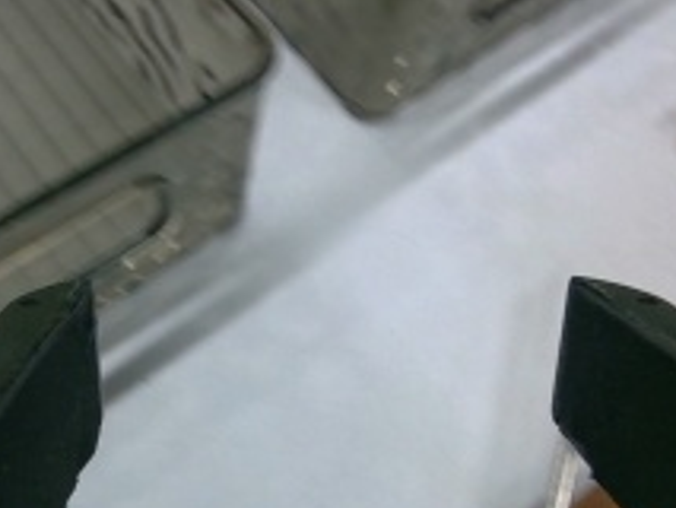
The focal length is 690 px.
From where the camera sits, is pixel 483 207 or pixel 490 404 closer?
pixel 490 404

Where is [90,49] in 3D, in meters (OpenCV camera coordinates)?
(-0.086, -0.071, 0.233)

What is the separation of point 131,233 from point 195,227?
0.090 ft

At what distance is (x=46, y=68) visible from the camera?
0.746 feet

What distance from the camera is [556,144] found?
253 millimetres

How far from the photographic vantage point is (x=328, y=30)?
8.85 inches

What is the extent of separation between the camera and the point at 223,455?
19.0 centimetres

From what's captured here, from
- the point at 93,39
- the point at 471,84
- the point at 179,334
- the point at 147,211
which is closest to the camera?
the point at 147,211

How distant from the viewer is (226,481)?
0.19 m

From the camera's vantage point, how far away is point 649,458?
0.277ft

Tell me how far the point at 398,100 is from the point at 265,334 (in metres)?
0.09

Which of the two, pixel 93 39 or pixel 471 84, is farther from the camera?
pixel 471 84

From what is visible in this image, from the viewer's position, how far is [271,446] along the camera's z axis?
0.19 m

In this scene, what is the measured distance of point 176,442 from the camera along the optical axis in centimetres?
18.9

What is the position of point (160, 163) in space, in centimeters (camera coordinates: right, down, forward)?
(-3.9, -2.0, 14.9)

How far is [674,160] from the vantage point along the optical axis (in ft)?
0.85

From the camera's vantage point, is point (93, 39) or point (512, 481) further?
point (93, 39)

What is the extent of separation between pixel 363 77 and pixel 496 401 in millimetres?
110

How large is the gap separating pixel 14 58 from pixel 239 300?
0.377 feet

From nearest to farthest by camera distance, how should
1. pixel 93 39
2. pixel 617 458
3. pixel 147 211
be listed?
pixel 617 458 → pixel 147 211 → pixel 93 39

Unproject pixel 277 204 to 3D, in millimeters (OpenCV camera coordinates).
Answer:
(-20, -16, 224)

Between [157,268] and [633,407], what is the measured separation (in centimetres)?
14.2
